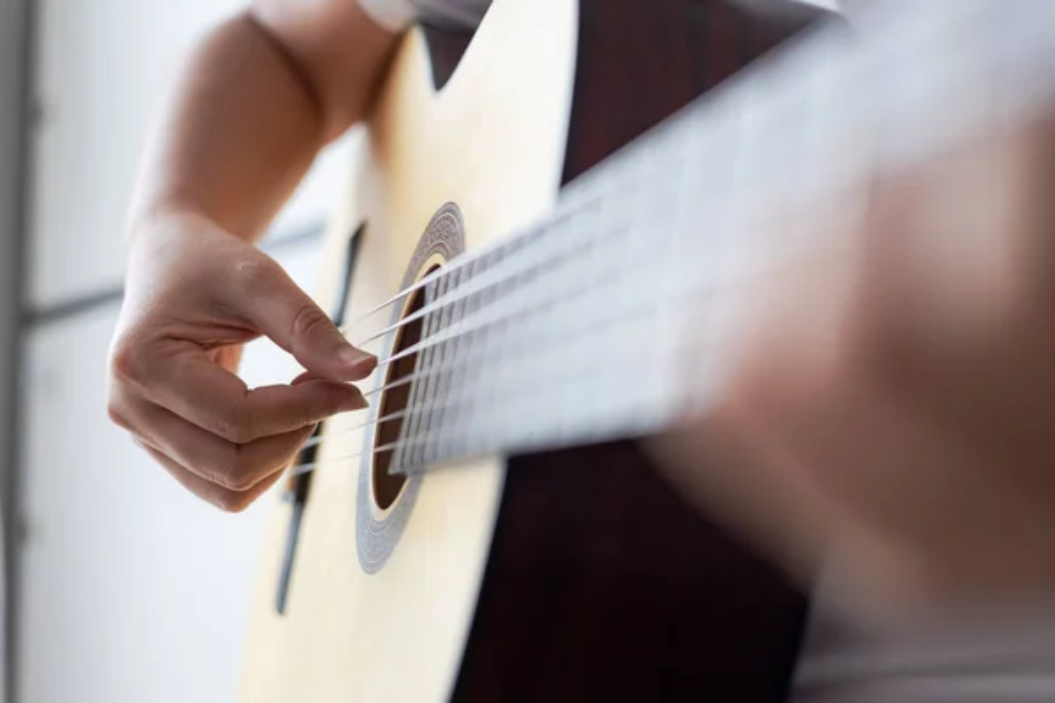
(1) Please estimate the real-world length of the sound hole, taking its longest visible dimension. [inches]
Solution: ~3.9 inches
